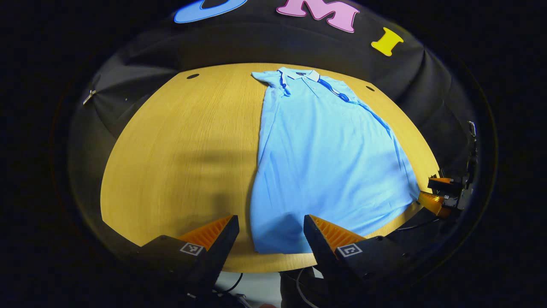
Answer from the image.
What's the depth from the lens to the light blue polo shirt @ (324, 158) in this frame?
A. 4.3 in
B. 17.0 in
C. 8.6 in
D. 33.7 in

C

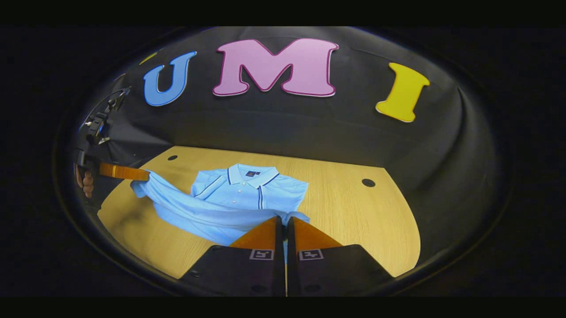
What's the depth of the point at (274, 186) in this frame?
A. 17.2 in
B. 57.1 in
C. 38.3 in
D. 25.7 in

A

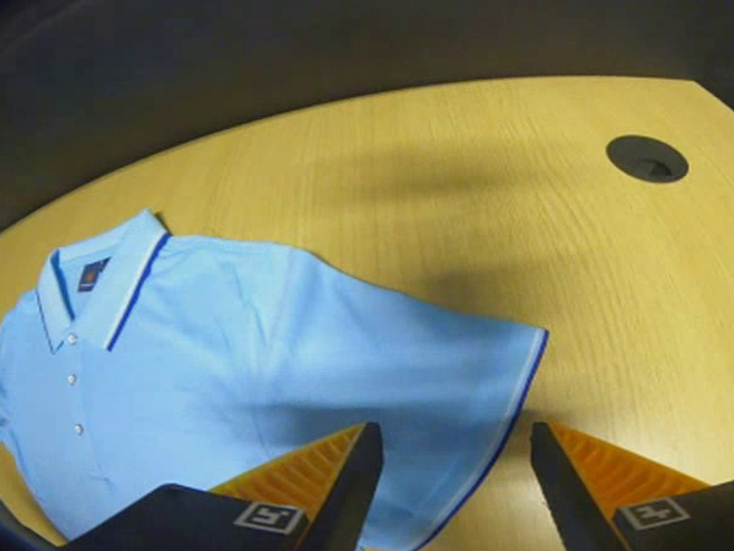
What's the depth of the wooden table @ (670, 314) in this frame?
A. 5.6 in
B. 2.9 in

A

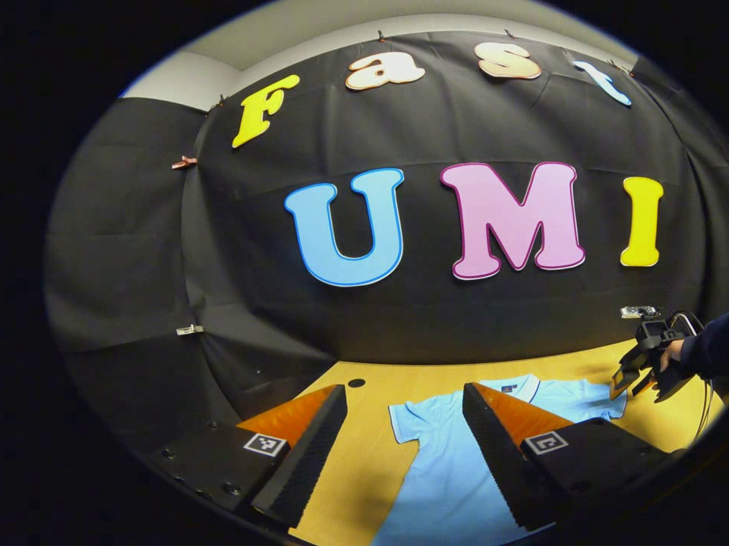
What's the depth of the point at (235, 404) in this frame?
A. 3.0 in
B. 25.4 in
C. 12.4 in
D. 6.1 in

B

